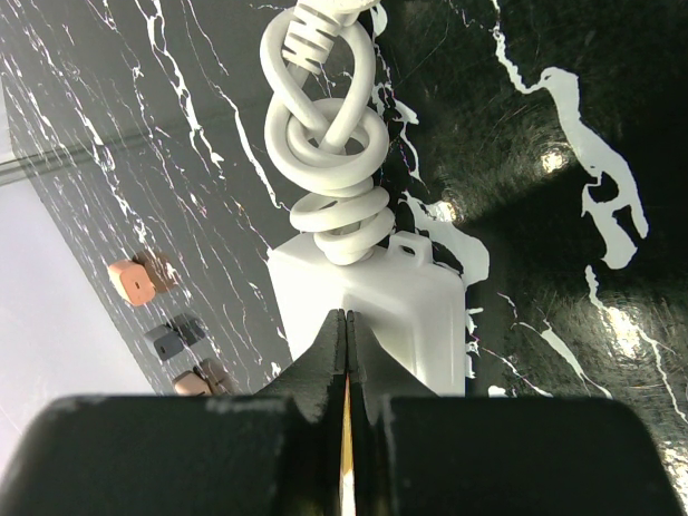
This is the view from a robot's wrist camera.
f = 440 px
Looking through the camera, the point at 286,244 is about 0.178 m away.
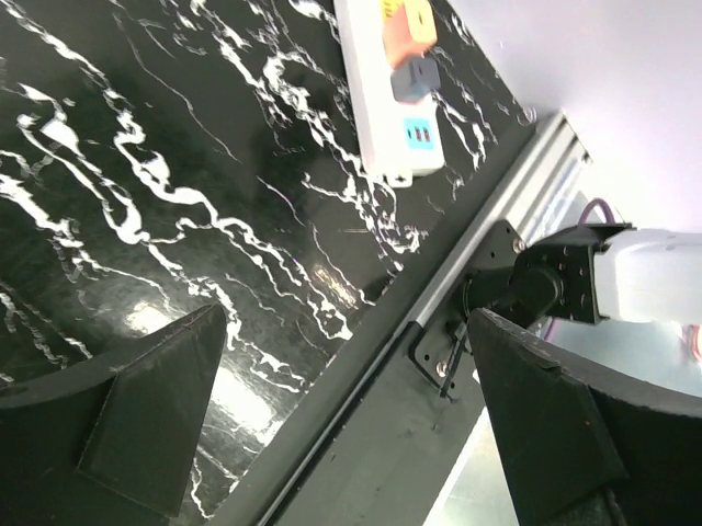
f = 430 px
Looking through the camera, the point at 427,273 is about 0.429 m away.
